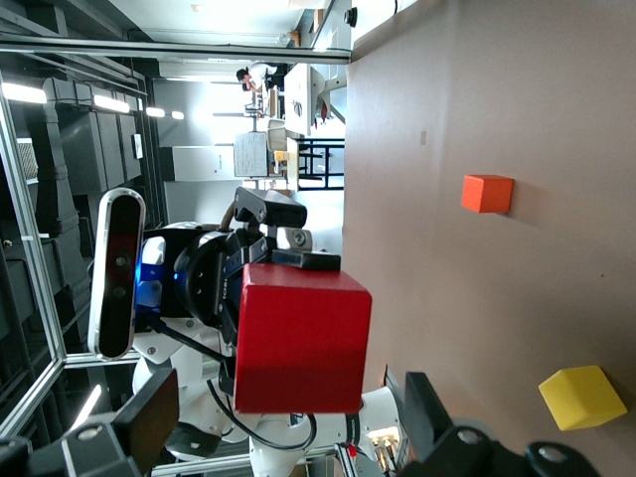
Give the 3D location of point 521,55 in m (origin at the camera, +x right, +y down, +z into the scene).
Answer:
(0.271, -0.250, 0.515)

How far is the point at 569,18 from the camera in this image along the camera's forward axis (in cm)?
43.5

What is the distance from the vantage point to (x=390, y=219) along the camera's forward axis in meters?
1.03

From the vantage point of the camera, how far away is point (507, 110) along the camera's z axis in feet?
1.79

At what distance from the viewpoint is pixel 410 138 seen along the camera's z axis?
2.880 ft

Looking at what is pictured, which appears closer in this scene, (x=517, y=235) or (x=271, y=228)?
(x=271, y=228)

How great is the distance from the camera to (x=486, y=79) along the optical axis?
0.59 metres

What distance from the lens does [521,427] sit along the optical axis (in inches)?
21.42

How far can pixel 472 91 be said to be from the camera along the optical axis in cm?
63.0

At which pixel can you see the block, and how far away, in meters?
(301, 338), 0.126 meters

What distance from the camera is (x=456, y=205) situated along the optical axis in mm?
693

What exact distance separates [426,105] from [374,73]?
38.7cm

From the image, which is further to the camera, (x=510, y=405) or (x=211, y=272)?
(x=510, y=405)

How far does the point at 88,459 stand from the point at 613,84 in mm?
506

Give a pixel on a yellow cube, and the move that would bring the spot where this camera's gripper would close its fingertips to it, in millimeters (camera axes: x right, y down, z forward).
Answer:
[582, 397], offset (282, 103, 230)

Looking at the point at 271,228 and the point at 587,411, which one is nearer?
the point at 271,228

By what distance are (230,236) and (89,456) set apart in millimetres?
156

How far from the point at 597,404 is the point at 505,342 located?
0.600 ft

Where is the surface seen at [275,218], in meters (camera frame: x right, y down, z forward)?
(-0.022, -0.011, 0.187)
